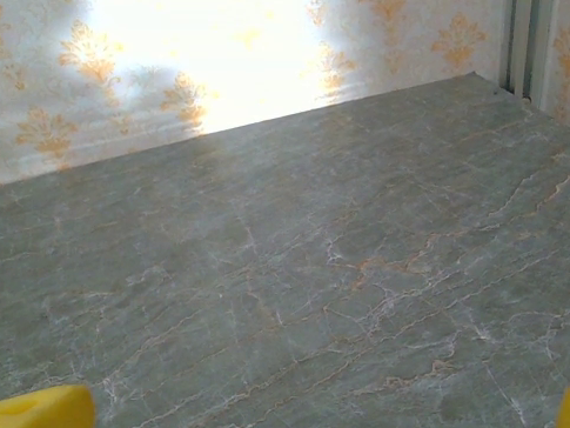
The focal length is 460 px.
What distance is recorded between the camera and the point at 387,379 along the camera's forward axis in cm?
20.4

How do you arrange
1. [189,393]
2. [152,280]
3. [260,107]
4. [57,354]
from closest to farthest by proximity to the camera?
1. [189,393]
2. [57,354]
3. [152,280]
4. [260,107]

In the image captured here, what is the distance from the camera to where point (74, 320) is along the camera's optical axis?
0.286 meters

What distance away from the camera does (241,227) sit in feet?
1.093

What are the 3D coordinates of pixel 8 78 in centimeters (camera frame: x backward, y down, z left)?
(-44.6, -12.3, 25.1)

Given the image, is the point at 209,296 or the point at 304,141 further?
the point at 304,141

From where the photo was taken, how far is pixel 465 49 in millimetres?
482

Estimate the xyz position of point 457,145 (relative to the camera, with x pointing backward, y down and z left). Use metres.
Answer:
(-0.371, -0.057, -0.143)

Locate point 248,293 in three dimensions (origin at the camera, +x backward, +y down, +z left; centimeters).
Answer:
(-27.3, 4.7, 2.1)

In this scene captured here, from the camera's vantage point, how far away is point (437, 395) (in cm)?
19.2

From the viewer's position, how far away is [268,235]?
12.52 inches

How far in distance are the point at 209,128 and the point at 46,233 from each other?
188mm

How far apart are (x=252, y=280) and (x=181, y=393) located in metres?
0.081

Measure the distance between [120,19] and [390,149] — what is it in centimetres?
26.9

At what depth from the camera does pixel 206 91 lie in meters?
0.472

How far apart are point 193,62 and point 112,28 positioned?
2.93 inches

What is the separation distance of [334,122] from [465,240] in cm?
21.9

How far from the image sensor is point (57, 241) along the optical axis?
0.368 metres

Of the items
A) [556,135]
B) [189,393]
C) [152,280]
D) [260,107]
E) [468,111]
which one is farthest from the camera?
[260,107]

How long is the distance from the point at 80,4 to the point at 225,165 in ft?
0.610

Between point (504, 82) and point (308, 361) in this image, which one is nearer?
point (308, 361)

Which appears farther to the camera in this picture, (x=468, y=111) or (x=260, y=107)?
(x=260, y=107)

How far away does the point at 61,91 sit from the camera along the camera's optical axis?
45.7 centimetres
